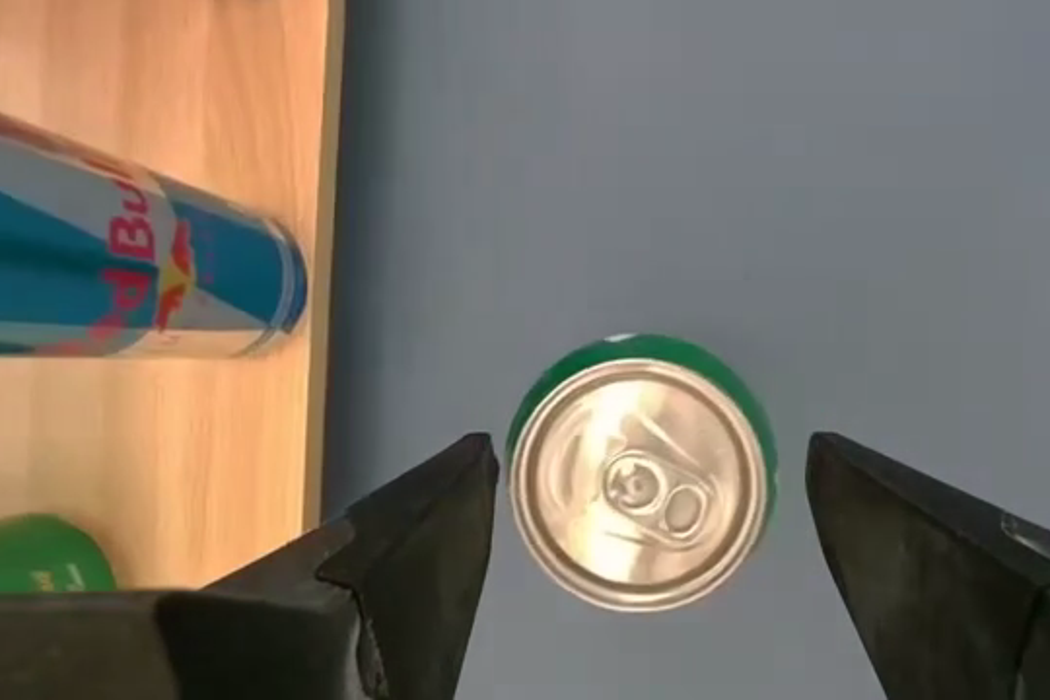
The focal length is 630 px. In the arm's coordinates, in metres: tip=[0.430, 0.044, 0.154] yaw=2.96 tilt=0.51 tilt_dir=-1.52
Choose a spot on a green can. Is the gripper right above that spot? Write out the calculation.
Green can: pixel (32, 555)
Where the gripper would land: (653, 464)
Error right in the picture ≈ -0.196 m
Error up in the picture ≈ -0.030 m
Picture right, in the arm's axes = (cos(yaw), sin(yaw)) = (cos(2.96), sin(2.96)) = (-0.984, 0.181)
Picture up, in the arm's axes = (-sin(yaw), cos(yaw)) = (-0.181, -0.984)
Move = error right × picture right + error up × picture up = -0.196 × (-0.984, 0.181) + (-0.030) × (-0.181, -0.984) = (0.198, -0.006) m
Target = tip + move = (0.430, 0.044) + (0.198, -0.006) = (0.628, 0.038) m
Length of the move = √(0.198² + (-0.006)²) = 0.198 m
Lined up (within 0.02 m)? 0.198 ≥ 0.02, so no
